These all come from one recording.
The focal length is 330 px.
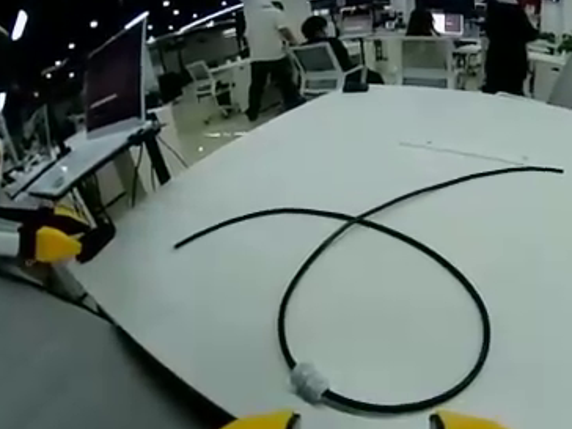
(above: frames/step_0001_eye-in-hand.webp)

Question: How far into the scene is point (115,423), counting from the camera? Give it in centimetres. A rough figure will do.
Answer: approximately 25 centimeters

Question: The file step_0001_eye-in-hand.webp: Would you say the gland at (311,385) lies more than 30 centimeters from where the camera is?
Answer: no

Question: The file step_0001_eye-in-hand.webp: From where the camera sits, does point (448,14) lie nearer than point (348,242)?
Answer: no

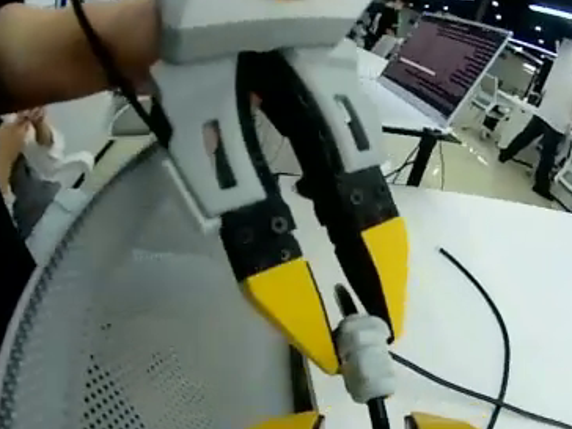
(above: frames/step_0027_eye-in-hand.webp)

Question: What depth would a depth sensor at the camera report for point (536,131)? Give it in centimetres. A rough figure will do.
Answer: approximately 292 centimeters

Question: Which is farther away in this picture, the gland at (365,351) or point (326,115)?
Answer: point (326,115)

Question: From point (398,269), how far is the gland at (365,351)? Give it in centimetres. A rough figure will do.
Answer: approximately 3 centimeters

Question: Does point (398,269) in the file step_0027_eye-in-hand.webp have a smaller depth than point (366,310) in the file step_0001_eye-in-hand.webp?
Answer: yes

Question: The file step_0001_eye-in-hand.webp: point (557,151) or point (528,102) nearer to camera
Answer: point (557,151)

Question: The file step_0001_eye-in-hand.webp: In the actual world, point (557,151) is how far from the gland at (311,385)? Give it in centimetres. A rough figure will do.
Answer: approximately 66 centimeters

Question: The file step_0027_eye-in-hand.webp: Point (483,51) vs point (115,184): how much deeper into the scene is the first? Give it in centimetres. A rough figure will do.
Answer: approximately 35 centimeters

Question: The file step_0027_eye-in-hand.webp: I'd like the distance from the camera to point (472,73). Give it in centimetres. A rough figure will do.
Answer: approximately 52 centimeters

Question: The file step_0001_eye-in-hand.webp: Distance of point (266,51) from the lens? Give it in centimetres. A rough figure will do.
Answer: approximately 350 centimeters

